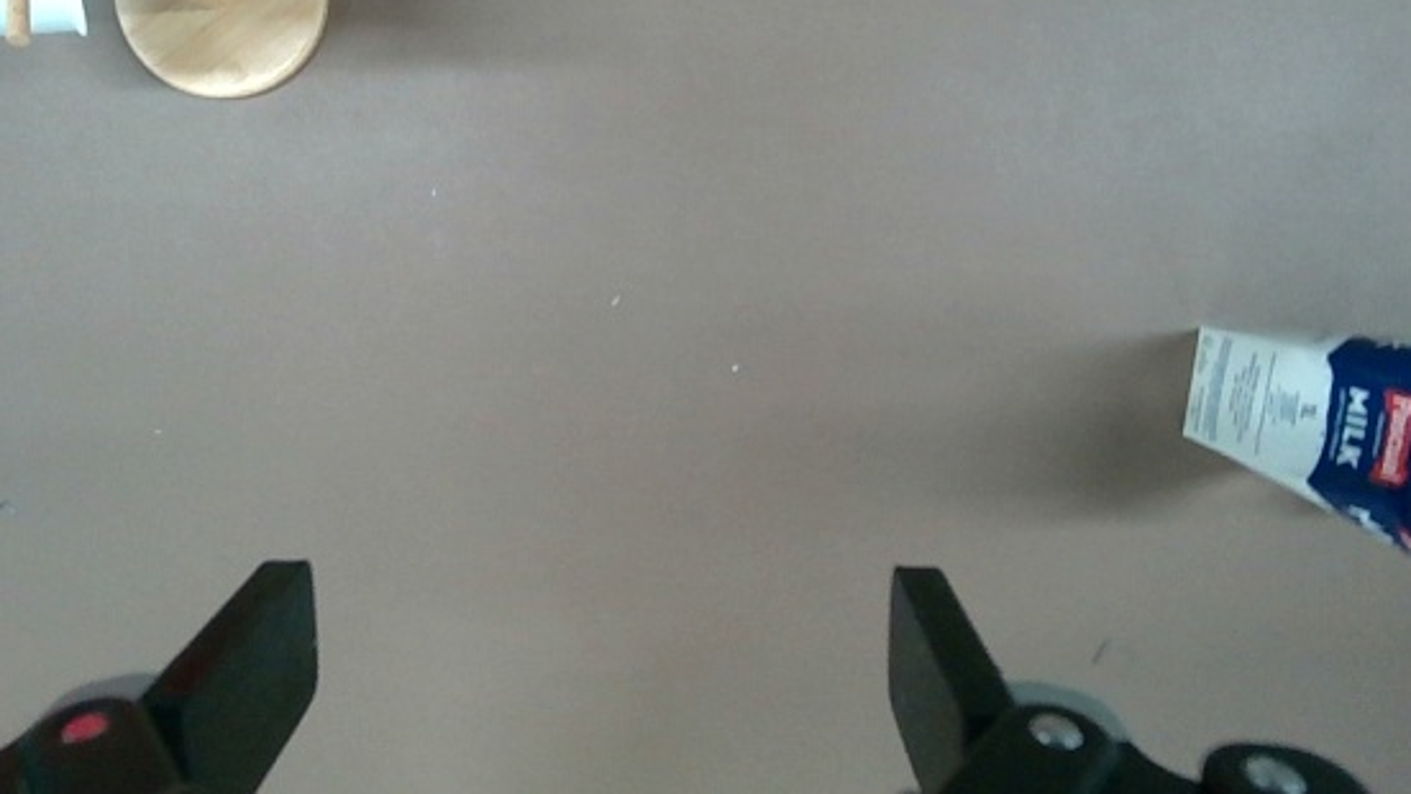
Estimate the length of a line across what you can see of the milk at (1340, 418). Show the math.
Actual size ≈ 8.9 cm
Edges: (1325, 509), (1354, 340)
Size in pixels = sqrt((1354 - 1325)^2 + (509 - 340)^2) = 171 px
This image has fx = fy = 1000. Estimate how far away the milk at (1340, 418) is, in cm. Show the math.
Depth = focal length * actual size / size in pixels = 1000 * 8.9 / 171 = 52.0 cm
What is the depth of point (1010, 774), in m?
0.099
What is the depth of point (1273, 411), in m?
0.552
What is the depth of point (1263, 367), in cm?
56.2
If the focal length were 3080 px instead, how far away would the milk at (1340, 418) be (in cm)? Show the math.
Depth = focal length * actual size / size in pixels = 3080 * 8.9 / 171 = 160.3 cm
